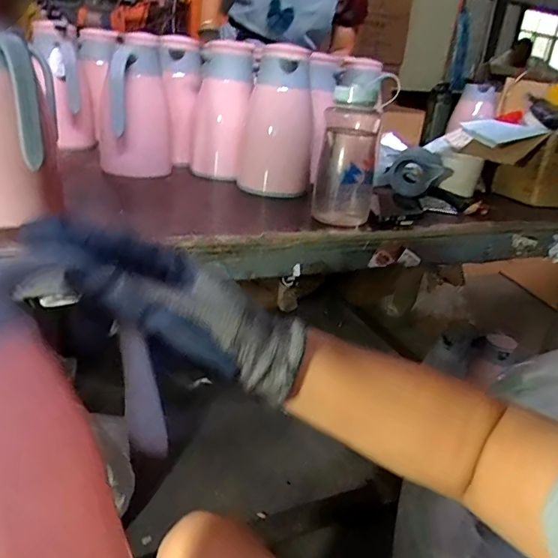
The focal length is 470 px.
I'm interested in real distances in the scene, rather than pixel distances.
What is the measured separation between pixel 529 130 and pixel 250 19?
934mm

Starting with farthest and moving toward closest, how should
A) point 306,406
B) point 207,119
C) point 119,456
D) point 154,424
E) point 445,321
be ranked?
point 445,321 > point 119,456 > point 207,119 > point 306,406 > point 154,424

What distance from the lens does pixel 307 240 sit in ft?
2.172

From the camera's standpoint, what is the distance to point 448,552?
0.532 metres

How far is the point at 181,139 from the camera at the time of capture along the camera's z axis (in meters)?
0.974

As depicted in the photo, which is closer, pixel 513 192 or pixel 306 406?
pixel 306 406

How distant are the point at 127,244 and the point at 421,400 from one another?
0.226m

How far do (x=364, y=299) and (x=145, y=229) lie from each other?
121.5 cm

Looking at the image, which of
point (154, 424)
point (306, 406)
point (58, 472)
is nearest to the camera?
point (58, 472)

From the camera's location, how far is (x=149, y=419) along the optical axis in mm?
291

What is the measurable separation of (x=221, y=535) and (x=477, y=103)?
4.215 feet

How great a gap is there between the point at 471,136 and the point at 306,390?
87.1 cm

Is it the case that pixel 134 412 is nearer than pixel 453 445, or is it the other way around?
pixel 134 412

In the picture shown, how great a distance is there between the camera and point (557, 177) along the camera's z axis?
0.970 m

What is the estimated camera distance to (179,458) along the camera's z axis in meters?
1.142

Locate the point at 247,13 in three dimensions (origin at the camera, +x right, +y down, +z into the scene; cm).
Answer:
(-9.8, -81.8, 145.9)

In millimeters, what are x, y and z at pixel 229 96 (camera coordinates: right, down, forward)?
(-93, -339, 878)

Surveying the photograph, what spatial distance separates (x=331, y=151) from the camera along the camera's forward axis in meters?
0.722

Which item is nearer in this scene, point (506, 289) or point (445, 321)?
point (445, 321)

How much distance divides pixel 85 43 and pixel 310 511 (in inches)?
46.15

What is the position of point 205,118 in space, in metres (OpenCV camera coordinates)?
(-0.144, -0.316, 0.933)

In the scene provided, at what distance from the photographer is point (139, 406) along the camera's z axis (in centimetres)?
29.1

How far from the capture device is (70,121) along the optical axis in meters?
1.004
